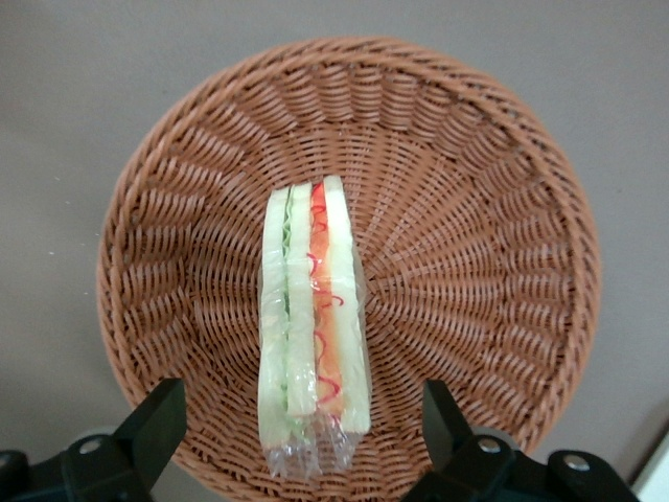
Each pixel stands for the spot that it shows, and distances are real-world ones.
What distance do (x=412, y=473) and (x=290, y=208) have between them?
0.635 feet

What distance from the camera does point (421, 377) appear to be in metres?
0.286

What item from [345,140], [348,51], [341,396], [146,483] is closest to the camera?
[146,483]

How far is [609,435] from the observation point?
30.8 cm

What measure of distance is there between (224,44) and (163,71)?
4.5 centimetres

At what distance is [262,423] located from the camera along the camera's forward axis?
0.568 feet

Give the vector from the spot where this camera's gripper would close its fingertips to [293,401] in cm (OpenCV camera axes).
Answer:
(-0.7, 1.0, 1.1)

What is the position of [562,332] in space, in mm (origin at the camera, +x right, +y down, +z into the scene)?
(135, 45, 241)

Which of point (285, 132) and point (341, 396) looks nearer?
point (341, 396)

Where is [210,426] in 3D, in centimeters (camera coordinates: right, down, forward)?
(-8.4, 11.3, 26.8)

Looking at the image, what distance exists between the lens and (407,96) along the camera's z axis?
236 mm

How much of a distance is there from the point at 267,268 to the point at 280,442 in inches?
3.08

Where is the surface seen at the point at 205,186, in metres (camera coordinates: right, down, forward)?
(-0.086, -0.046, 0.264)

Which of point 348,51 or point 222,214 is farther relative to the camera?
point 222,214

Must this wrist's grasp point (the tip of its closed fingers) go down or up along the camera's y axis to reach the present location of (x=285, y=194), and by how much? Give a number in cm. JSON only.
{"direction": "up", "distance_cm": 8.7}

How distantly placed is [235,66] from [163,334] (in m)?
0.171

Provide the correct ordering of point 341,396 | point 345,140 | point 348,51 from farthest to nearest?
point 345,140
point 348,51
point 341,396

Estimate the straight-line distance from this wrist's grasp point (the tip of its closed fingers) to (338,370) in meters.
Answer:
0.020

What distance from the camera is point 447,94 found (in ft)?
0.735

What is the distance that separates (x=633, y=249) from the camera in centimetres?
28.9

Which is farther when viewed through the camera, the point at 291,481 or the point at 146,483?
the point at 291,481

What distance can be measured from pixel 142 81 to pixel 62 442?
0.274 m

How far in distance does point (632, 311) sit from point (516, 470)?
261 mm

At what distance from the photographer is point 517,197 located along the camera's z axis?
0.810ft

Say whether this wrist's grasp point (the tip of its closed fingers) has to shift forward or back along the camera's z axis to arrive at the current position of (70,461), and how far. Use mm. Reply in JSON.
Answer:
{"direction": "back", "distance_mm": 64}

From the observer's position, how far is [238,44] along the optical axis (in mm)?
269

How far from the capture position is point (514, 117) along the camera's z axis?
8.72 inches
